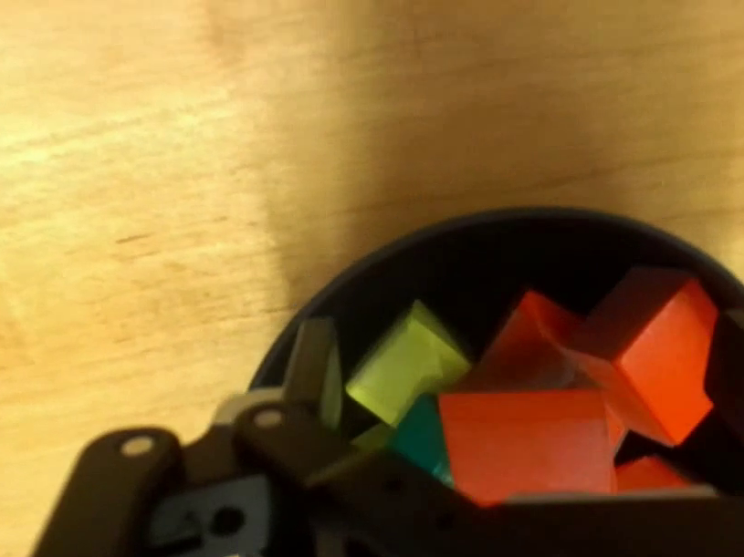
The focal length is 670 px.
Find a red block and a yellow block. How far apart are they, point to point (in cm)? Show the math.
Red block: pixel (528, 444), depth ≈ 18.6 cm
Yellow block: pixel (405, 364), depth ≈ 21.5 cm
Difference in the image plane ≈ 4.1 cm
Depth difference = 21.5 - 18.6 = 2.9 cm
Distance = √(difference in the image plane² + depth difference²) = √(4.1² + 2.9²) = 5.0 cm
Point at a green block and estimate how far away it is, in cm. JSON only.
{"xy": [422, 433], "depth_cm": 20.5}
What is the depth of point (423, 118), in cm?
23.1
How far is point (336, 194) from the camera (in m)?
0.24
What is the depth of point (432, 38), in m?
0.22
